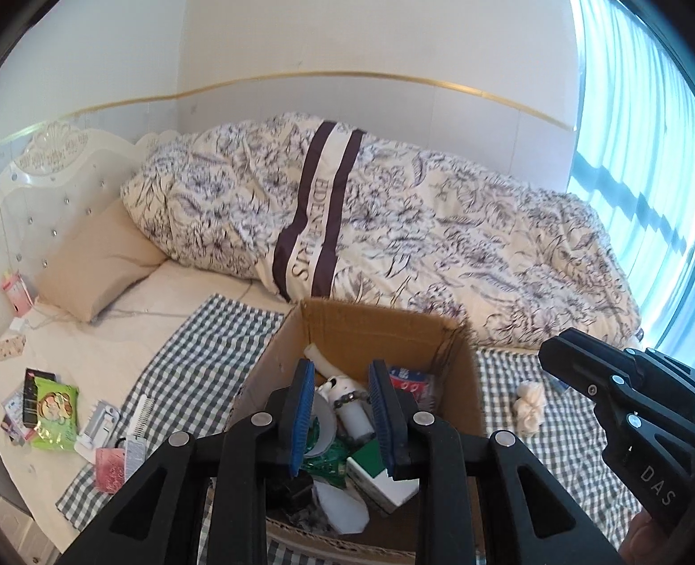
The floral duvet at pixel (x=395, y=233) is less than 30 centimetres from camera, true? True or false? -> false
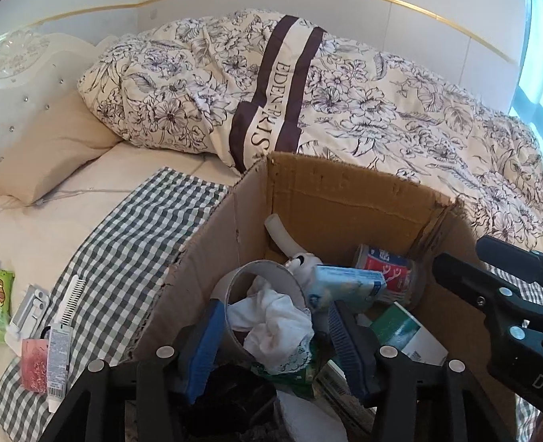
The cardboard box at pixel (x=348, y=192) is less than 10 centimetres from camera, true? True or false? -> false
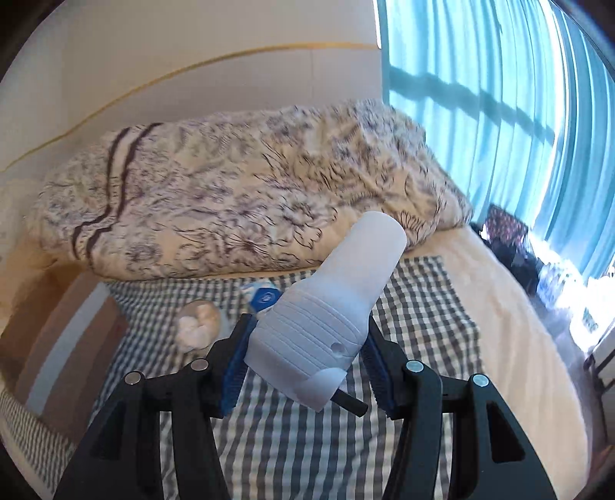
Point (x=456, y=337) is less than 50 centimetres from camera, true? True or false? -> true
